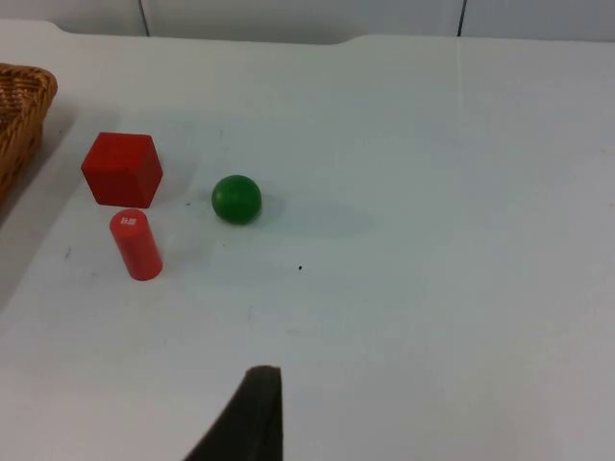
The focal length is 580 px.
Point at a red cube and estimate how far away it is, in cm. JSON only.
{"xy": [120, 167], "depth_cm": 50.6}
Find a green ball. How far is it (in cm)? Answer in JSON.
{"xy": [235, 196], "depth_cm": 49.9}
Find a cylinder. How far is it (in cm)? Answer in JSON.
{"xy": [131, 230], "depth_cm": 44.5}
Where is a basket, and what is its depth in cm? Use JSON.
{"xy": [29, 88], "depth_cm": 57.5}
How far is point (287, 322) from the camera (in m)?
0.457
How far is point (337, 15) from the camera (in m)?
0.720
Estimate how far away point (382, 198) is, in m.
0.543
